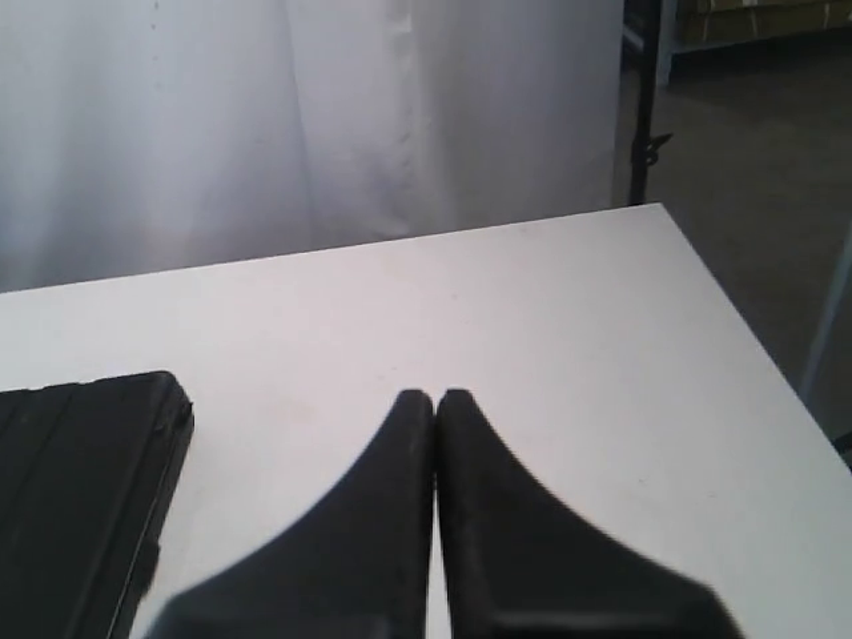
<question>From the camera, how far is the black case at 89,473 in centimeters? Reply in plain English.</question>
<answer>Maybe 41.7 centimetres.</answer>
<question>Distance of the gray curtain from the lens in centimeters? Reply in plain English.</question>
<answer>Maybe 79.1 centimetres.</answer>
